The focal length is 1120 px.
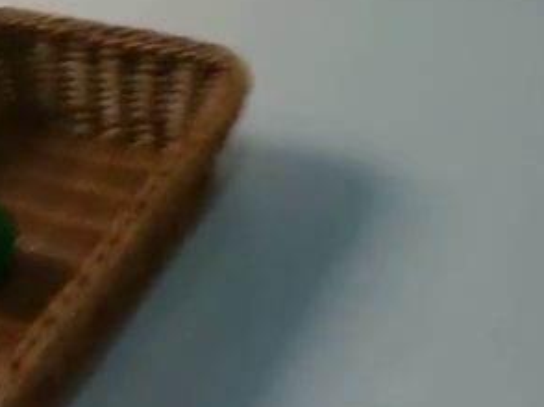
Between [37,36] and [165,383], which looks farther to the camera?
[37,36]

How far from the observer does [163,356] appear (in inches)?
21.79

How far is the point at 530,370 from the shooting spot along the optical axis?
0.517 meters

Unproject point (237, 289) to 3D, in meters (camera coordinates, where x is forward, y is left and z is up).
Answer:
(0.583, 0.018, -0.044)

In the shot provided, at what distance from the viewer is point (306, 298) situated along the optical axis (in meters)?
0.571

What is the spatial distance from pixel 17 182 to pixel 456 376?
0.937 ft

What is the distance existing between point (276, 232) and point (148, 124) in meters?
0.112

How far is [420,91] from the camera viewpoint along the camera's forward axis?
2.288ft

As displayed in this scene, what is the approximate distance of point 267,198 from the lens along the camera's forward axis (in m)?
0.635

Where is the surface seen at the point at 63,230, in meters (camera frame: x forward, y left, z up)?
(0.625, 0.112, -0.015)

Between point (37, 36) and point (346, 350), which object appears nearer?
point (346, 350)

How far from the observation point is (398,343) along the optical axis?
0.541m

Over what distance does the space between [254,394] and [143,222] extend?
0.099 meters

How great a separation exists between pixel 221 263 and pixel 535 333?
170 millimetres

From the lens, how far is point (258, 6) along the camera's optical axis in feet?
2.610

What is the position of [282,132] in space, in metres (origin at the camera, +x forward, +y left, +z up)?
(0.682, -0.006, 0.043)

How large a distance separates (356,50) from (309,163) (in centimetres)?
11.9

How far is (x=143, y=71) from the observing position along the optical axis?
0.655m

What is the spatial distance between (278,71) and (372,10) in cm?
9.2

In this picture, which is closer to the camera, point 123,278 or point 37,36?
point 123,278

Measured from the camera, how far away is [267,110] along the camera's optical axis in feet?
2.296
